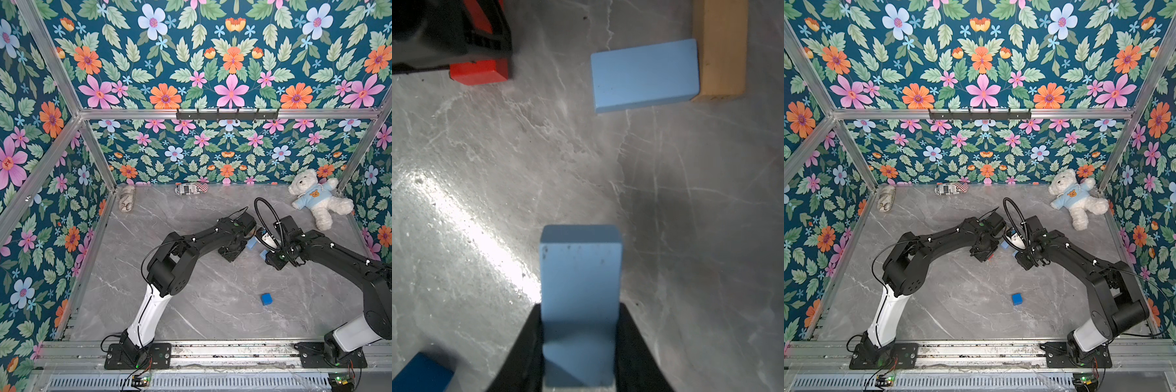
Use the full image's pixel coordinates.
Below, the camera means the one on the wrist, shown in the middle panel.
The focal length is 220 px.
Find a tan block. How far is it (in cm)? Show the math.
Pixel: (720, 51)
Edge pixels: (698, 50), (746, 50)
Size in the image = 746 - 698 = 48 px
Physical size: about 2.7 cm
Distance from the camera = focal length * physical size / size in the image = 220 * 2.7 / 48 = 12.4 cm
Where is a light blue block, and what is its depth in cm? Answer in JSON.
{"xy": [581, 271], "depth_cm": 7.6}
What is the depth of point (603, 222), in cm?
14.7
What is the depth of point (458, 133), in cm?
14.6
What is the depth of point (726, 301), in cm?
14.8
